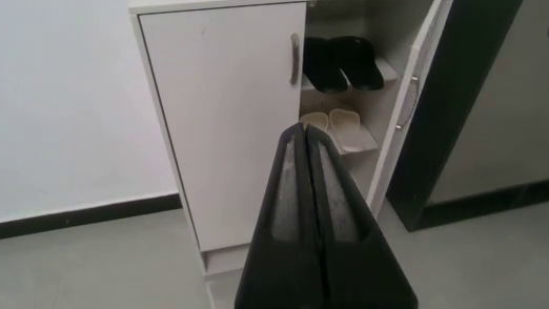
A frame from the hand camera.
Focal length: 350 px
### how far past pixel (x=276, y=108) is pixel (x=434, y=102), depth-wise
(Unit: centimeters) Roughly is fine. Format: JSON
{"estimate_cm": 26}

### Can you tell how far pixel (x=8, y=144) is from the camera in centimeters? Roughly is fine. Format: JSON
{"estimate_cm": 92}

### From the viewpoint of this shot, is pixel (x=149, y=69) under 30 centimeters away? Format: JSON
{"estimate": false}

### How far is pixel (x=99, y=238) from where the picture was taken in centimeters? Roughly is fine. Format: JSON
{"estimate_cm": 115}

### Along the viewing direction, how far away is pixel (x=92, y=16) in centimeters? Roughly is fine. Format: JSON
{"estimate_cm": 75}

